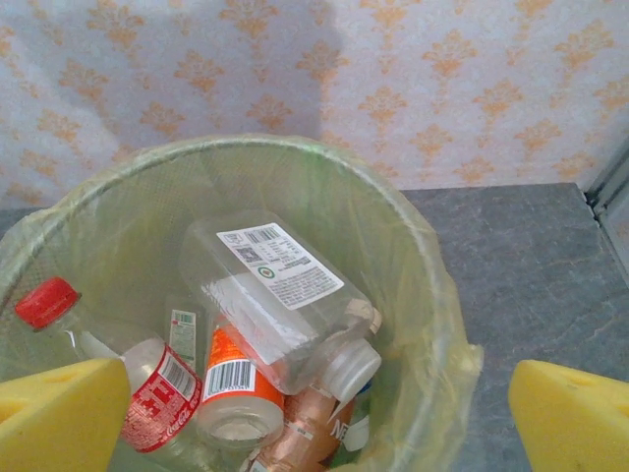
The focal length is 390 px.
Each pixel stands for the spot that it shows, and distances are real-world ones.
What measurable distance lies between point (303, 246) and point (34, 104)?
423 millimetres

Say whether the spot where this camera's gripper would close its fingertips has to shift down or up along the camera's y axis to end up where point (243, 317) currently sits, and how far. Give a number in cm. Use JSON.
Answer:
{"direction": "down", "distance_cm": 2.1}

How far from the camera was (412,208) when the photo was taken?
23.6 centimetres

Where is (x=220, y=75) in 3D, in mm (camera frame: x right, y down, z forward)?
(-115, -185, 448)

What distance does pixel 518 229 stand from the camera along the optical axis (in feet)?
1.80

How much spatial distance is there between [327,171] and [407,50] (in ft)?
0.77

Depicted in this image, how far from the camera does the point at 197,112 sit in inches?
19.30

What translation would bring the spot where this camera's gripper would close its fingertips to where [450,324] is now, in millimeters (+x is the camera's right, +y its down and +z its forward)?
(64, 9, 93)

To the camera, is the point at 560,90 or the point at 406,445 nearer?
the point at 406,445

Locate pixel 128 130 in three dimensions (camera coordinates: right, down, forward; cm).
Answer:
(-25.7, -13.8, 51.5)

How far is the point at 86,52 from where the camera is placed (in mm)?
425

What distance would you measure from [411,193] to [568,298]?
25.4 centimetres

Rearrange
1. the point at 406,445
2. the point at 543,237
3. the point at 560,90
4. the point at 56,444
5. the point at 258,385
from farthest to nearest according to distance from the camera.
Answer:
the point at 543,237 > the point at 560,90 > the point at 258,385 > the point at 406,445 > the point at 56,444

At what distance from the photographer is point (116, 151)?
1.795 feet

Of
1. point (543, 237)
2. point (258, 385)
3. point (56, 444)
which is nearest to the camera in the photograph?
point (56, 444)

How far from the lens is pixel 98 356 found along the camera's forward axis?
0.24 m

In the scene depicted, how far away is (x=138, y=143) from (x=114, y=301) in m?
0.31

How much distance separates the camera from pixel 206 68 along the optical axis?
1.444ft

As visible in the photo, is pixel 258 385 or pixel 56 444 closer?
pixel 56 444

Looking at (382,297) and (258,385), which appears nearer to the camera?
(258,385)

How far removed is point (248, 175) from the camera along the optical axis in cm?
30.4

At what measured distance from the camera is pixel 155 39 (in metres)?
0.41

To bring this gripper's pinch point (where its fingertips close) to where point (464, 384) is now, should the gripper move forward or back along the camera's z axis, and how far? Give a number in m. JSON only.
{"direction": "forward", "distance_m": 0.088}

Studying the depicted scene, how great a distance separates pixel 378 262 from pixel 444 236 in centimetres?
29.9

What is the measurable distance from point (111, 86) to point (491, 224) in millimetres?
537

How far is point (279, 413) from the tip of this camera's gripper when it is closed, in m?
0.18

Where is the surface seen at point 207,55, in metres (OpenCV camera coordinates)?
(-0.124, -0.198, 0.428)
